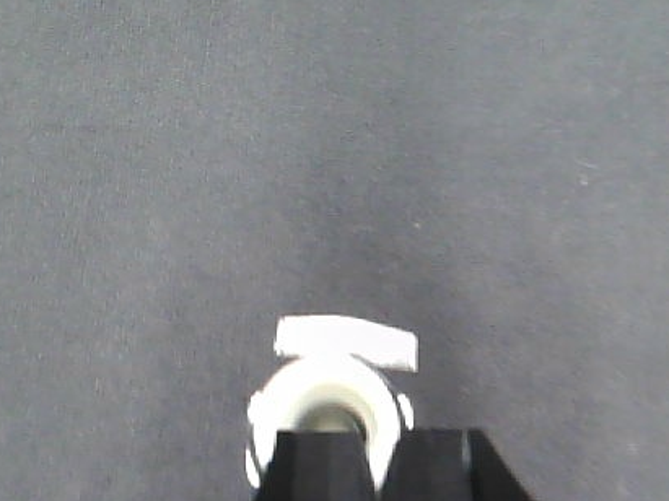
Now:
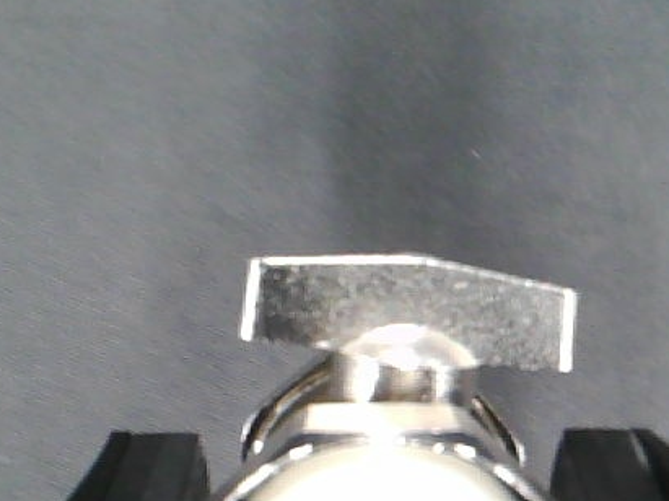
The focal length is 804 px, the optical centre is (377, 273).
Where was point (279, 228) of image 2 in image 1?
[247, 290]
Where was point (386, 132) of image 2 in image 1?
[341, 212]
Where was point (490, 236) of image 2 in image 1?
[431, 291]
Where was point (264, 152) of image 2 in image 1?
[237, 229]
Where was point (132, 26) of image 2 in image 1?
[130, 133]
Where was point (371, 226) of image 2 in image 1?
[329, 287]
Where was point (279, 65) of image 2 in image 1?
[251, 162]
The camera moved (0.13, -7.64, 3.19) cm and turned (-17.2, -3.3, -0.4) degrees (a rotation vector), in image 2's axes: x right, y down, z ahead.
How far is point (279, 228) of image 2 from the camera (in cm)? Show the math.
Match in image 1: (247, 290)
Lens distortion: small
Corrected for the turn = (247, 290) rotated by (17.2, 3.3, 0.4) degrees = (291, 43)
Shift in y = 43 − 228 = -185 px
Pixels from centre = 43 − 273 = -230 px
Depth = (focal length × move down − pixels from centre × move ahead) ÷ shift = (804 × (-7.64) − (-230) × 3.19) ÷ (-185) = (-6142.56 − (-733.7)) ÷ (-185) = -5408.86 ÷ (-185) = 29.2 cm
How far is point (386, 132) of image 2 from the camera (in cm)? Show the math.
Match in image 1: (341, 212)
Lens distortion: small
Corrected for the turn = (341, 212) rotated by (17.2, 3.3, 0.4) degrees = (388, -44)
Shift in y = -44 − 132 = -176 px
Pixels from centre = -44 − 273 = -317 px
Depth = (focal length × move down − pixels from centre × move ahead) ÷ shift = (804 × (-7.64) − (-317) × 3.19) ÷ (-176) = (-6142.56 − (-1011.23)) ÷ (-176) = -5131.33 ÷ (-176) = 29.2 cm
